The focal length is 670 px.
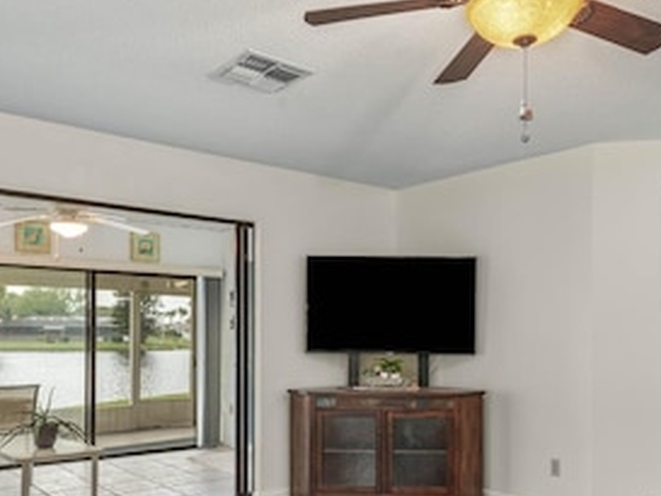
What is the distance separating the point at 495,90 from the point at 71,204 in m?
2.58

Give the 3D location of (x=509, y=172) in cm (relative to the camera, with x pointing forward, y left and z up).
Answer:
(476, -128, 51)

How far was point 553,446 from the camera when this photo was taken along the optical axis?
422 cm

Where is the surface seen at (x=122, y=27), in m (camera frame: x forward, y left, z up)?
(2.94, 0.80, 0.85)

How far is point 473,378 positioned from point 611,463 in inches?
47.6

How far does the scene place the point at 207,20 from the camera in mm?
2831

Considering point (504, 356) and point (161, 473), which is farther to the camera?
point (161, 473)

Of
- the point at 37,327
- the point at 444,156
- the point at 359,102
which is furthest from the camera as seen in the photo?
the point at 37,327

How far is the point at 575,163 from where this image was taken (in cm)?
432

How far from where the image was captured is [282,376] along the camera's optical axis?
4.97 m

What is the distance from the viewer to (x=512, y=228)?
15.4ft

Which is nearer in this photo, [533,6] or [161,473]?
[533,6]

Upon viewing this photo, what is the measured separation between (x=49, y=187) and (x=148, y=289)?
3633 mm

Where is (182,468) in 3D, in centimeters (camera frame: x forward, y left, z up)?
(627, 136, -209)

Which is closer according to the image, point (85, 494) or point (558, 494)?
point (558, 494)

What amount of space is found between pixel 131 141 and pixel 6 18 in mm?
1584

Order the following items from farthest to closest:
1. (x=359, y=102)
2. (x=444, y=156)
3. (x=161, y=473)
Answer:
(x=161, y=473) > (x=444, y=156) > (x=359, y=102)

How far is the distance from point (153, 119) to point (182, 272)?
3770 mm

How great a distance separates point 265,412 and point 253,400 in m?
0.12

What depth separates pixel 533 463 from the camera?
4.32 m

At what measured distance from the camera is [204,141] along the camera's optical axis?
4.48m

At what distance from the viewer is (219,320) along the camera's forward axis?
786 centimetres

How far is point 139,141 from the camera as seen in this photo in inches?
177
